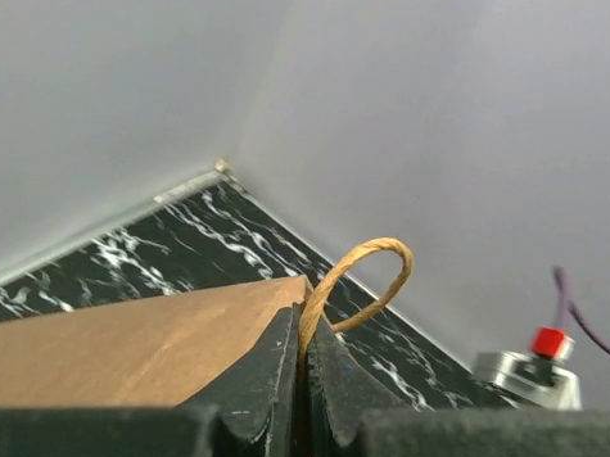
How far off is the surface at (466, 63) from whoever took this picture in cm?

The camera is separated from the surface at (466, 63) by 62.1 centimeters.

Are the camera and the surface at (506, 206) separated by more than 90 centimeters?

No.

How far back from the lens is the surface at (265, 268) in cm?

Measured from the camera, the surface at (265, 268) is 70.4 centimeters away.

Tell me how far into the scene the surface at (452, 60) sits, measured from the camera. [cm]

From the viewpoint of this photo, the surface at (452, 60) is 63.0 centimeters away.

